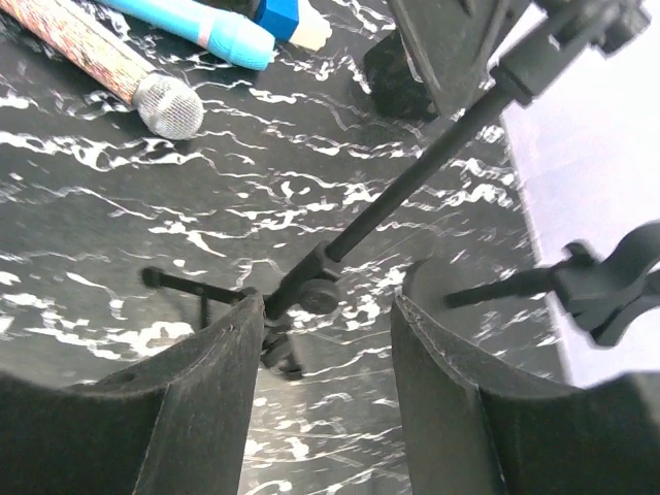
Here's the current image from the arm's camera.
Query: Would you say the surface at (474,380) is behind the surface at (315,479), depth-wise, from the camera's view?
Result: No
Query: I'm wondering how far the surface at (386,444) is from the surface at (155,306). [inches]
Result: Just about 9.9 inches.
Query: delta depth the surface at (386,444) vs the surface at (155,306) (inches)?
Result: Depth difference is 2.6 inches.
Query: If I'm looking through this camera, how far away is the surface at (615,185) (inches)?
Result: It's 20.4 inches away.
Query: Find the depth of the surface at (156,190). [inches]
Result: Looks like 13.8 inches.
